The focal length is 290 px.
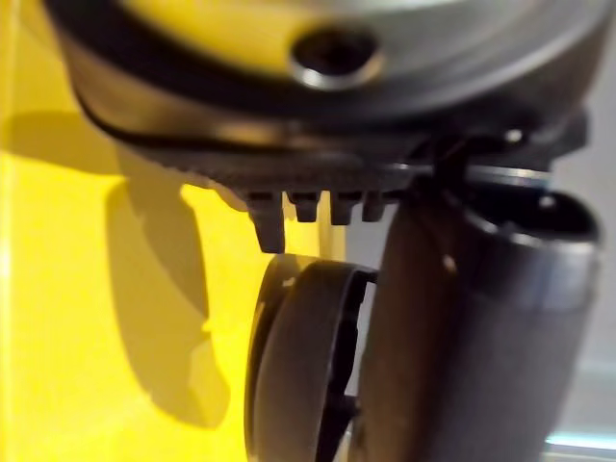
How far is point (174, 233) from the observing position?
0.10m

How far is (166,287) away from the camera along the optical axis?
9.4cm

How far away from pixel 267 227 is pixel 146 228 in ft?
0.14

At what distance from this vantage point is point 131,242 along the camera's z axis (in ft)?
0.26

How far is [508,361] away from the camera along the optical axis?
4.5 cm

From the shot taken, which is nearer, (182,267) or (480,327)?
(480,327)

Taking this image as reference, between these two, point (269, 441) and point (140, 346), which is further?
point (269, 441)

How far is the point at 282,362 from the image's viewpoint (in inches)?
5.99

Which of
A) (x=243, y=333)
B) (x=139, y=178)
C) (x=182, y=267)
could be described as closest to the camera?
(x=139, y=178)

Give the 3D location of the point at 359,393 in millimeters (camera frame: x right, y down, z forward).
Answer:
(11, 42, 82)

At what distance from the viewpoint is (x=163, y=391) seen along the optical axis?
0.10 meters

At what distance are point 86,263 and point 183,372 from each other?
57mm

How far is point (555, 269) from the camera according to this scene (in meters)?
0.04

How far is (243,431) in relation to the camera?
151 millimetres

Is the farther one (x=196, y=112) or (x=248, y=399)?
(x=248, y=399)

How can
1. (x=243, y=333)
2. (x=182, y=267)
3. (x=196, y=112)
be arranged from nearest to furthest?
(x=196, y=112) → (x=182, y=267) → (x=243, y=333)

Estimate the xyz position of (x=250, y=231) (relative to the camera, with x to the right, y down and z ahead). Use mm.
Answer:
(-37, -8, 149)

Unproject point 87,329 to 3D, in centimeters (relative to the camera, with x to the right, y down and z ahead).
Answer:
(-5.7, 2.0, 6.9)

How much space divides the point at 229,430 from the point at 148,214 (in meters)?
0.11

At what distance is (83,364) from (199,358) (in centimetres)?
4.9

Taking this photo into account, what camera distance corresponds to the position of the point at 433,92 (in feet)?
0.14
